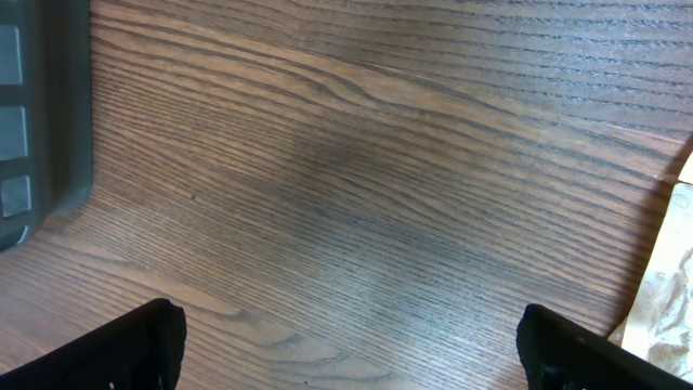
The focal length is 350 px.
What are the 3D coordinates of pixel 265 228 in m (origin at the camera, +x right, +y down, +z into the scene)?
(-0.048, 0.019, 0.206)

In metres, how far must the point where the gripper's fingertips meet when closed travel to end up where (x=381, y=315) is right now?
0.112

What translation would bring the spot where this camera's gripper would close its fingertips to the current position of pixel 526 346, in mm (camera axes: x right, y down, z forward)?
(48, 6, -3)

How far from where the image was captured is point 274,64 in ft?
0.583

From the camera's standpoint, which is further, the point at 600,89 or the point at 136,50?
the point at 136,50

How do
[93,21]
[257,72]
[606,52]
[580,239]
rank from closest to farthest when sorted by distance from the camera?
[606,52] < [580,239] < [257,72] < [93,21]

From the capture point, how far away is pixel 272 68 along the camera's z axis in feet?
0.586

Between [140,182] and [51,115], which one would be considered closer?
[51,115]

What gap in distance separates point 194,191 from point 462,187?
155 mm

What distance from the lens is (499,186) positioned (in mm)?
163

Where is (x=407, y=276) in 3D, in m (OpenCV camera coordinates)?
(0.032, 0.043, 0.189)

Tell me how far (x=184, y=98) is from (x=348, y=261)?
0.130m

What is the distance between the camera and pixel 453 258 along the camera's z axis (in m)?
0.179

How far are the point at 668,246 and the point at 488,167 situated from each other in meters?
0.081

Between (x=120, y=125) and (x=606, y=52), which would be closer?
(x=606, y=52)

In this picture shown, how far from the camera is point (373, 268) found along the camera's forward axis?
19.3 cm

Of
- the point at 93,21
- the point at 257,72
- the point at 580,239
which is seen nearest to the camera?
the point at 580,239

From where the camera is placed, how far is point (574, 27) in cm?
13.9

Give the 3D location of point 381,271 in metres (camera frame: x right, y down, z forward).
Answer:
(0.018, 0.041, 0.192)

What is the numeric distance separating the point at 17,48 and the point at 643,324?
1.050 feet

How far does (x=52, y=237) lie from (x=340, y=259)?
231 millimetres

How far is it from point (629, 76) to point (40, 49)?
27.2 cm

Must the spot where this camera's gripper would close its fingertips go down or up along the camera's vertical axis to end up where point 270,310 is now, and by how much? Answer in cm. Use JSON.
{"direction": "down", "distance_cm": 3.9}

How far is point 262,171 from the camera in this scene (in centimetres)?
19.6

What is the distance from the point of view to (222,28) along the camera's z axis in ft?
0.592

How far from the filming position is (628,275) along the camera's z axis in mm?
157

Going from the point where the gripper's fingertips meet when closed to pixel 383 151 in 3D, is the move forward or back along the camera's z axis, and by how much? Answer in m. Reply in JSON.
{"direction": "forward", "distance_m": 0.079}
